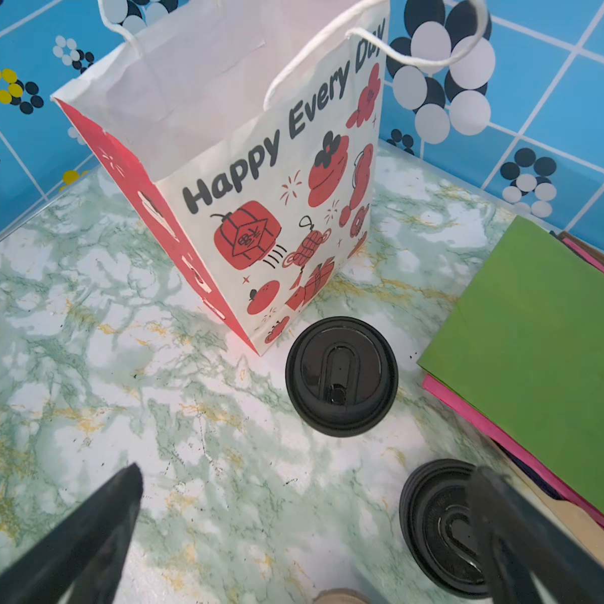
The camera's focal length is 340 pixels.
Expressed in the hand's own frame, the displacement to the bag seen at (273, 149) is 1.4 cm to the left, 6.8 cm up and 15.5 cm forward.
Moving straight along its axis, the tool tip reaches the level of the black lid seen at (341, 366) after 14.3 cm.
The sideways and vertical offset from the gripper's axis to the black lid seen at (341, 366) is 3.2 cm to the right and 7.4 cm down.
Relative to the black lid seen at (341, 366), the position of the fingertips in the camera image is lower.
